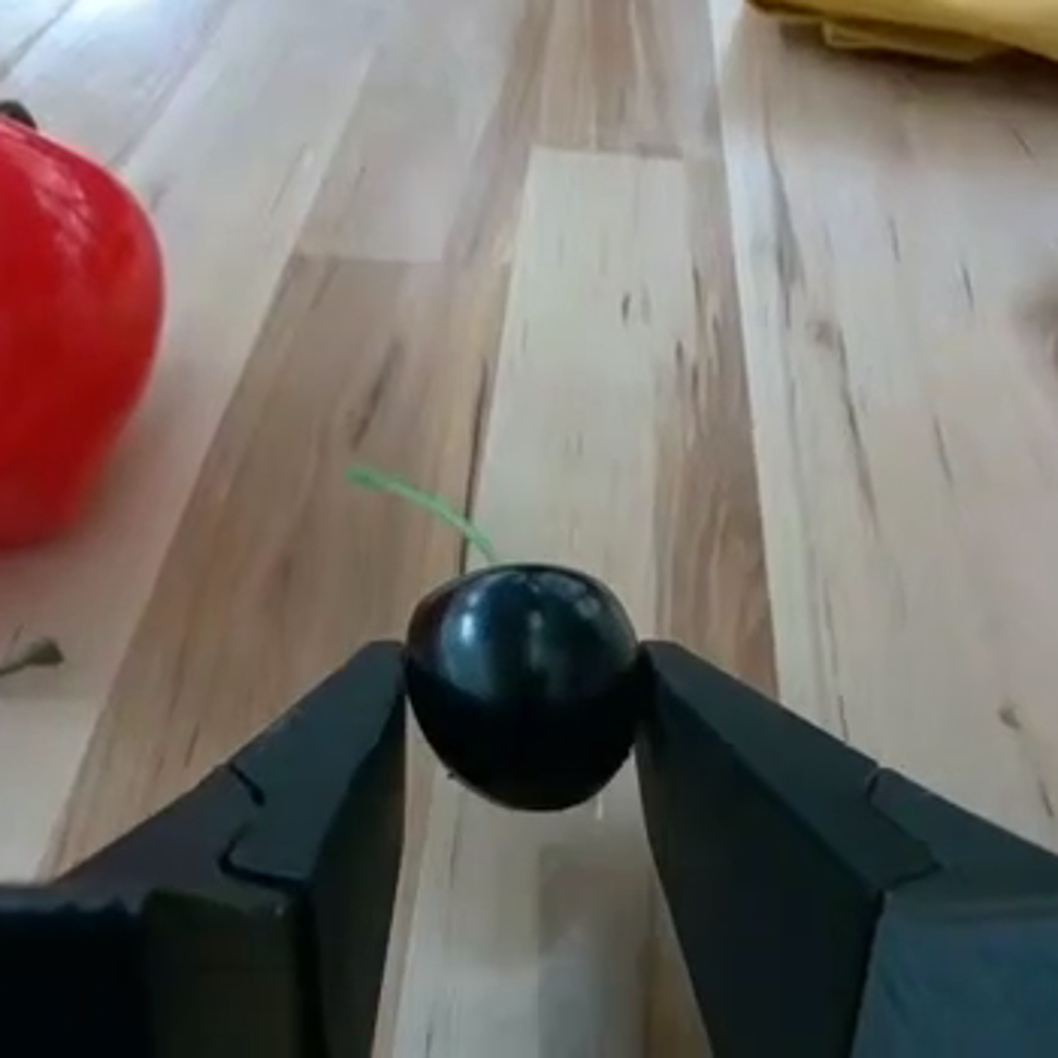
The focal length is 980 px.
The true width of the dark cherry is 0.9 in.
